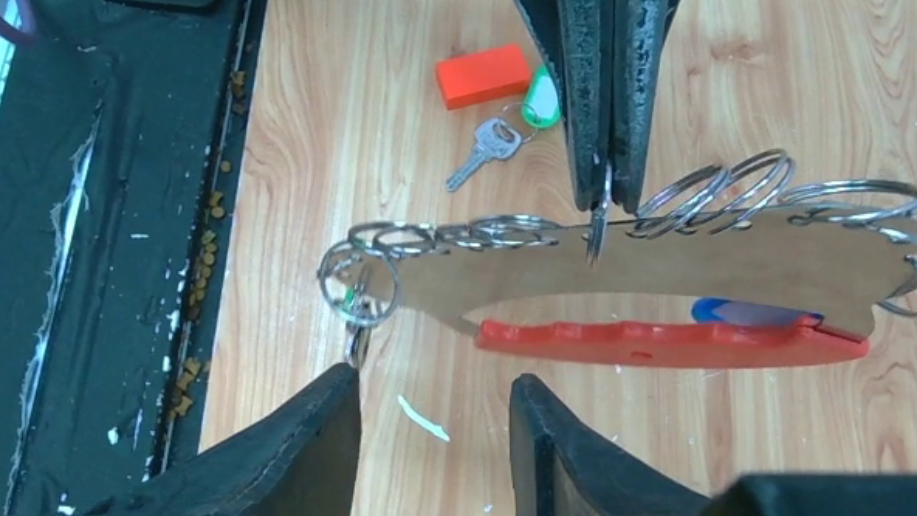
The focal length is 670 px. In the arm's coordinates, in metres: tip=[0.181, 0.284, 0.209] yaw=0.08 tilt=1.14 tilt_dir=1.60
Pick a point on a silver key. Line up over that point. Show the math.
Silver key: pixel (501, 138)
Where the gripper would land: (413, 441)
Offset right in the image: about 0.048 m
Offset up in the image: about 0.168 m
Image right, in the arm's axes = (cos(yaw), sin(yaw)) = (cos(0.08), sin(0.08)) = (0.997, 0.080)
Image up, in the arm's axes = (-sin(yaw), cos(yaw)) = (-0.080, 0.997)
Move = offset right * image right + offset up * image up = 0.048 * (0.997, 0.080) + 0.168 * (-0.080, 0.997) = (0.034, 0.171) m
New position = tip + move = (0.181, 0.284) + (0.034, 0.171) = (0.215, 0.455) m
Length of the move = sqrt(0.034^2 + 0.171^2) = 0.174 m
Already lined up (within 0.02 m)? 0.174 >= 0.02, so no
